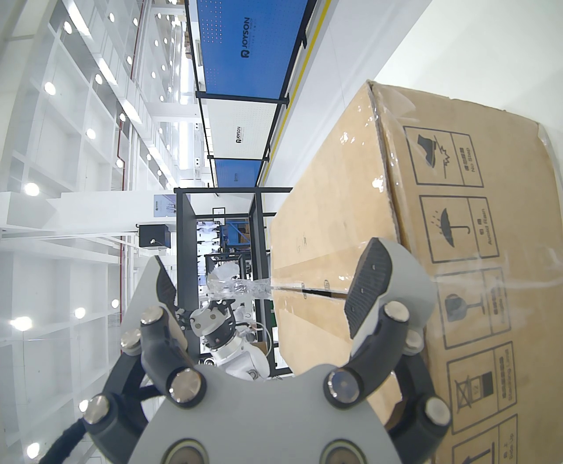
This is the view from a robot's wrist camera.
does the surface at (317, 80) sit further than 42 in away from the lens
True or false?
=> True.
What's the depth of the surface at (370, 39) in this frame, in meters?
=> 1.17 m.
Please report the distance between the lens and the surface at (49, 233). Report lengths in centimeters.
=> 264 cm.
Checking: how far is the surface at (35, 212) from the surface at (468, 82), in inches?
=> 158 in.
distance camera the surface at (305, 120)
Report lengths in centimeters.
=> 224 cm.
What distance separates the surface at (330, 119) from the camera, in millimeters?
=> 1739 mm.
